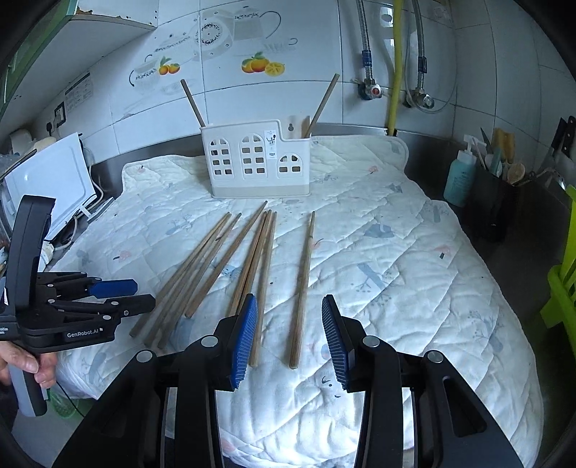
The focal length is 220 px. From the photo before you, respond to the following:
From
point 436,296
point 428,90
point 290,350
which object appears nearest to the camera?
point 290,350

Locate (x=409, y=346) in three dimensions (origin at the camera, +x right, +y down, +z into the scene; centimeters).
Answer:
(10.8, 9.0, 15.8)

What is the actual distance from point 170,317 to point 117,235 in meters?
0.254

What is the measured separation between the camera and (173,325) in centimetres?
19.1

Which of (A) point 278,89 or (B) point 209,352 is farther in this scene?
(A) point 278,89

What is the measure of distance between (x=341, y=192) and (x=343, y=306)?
0.857 ft

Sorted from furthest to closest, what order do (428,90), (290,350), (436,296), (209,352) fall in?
1. (428,90)
2. (436,296)
3. (290,350)
4. (209,352)

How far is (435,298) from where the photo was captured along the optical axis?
0.640ft

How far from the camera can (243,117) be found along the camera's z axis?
0.466m

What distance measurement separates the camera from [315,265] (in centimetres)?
25.1

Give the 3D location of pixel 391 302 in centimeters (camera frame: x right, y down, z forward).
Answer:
(10.4, 5.8, 20.0)

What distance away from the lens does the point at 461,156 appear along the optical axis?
33.2cm

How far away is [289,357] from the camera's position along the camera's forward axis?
16.5cm

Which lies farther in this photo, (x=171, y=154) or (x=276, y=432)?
(x=171, y=154)

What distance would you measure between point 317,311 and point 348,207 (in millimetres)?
211

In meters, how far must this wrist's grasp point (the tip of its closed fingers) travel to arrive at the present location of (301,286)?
0.095

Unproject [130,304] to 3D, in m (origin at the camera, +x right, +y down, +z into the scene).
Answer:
(-0.140, 0.053, 0.156)

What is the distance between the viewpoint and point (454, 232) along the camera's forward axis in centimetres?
28.3

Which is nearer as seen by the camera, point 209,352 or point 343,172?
point 209,352

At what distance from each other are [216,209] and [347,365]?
0.351 meters

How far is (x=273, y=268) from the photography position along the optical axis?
0.251 meters

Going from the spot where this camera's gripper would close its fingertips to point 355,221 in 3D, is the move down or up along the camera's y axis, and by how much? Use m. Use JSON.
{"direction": "up", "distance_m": 0.070}

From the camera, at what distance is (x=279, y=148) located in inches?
13.51

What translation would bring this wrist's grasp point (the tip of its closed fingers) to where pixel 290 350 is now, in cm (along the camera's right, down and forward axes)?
(0.2, 5.2, 4.1)

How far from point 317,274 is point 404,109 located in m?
0.483

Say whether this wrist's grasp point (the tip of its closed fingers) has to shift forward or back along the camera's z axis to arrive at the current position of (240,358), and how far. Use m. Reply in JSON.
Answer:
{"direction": "back", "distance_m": 0.052}

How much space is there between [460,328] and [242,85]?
59.6 centimetres
